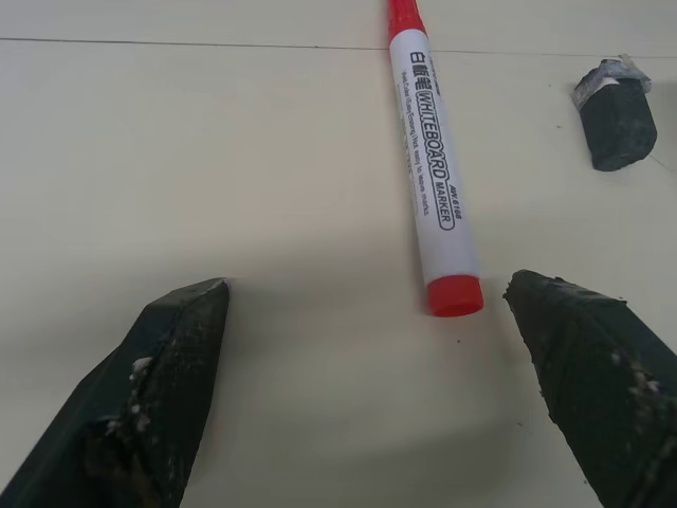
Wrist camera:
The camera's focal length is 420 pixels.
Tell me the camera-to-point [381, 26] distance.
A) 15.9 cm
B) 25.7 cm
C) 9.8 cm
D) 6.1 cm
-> A
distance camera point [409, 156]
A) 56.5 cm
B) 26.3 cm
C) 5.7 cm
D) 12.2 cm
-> D
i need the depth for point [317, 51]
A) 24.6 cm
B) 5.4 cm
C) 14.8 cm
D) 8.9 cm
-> C
